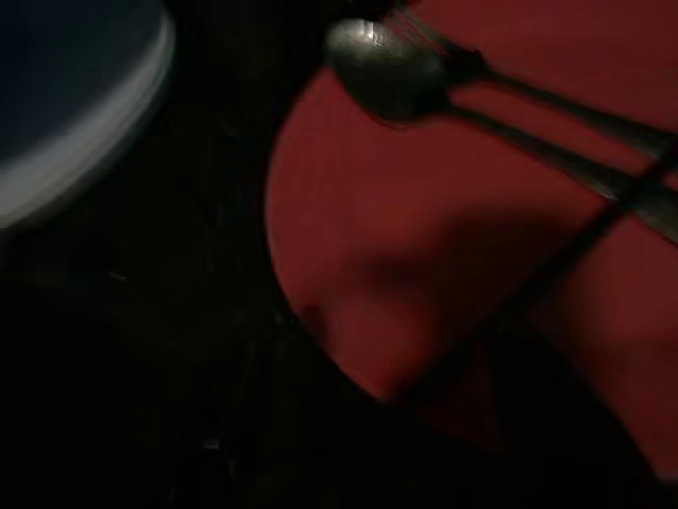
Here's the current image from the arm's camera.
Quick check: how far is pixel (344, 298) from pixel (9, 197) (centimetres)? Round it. 20 cm
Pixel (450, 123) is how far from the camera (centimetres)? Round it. 19 cm
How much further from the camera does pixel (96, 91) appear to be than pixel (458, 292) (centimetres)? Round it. 9 cm
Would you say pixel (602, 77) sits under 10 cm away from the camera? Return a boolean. false
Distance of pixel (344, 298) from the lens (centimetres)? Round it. 16 cm
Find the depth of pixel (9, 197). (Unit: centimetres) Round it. 23 cm
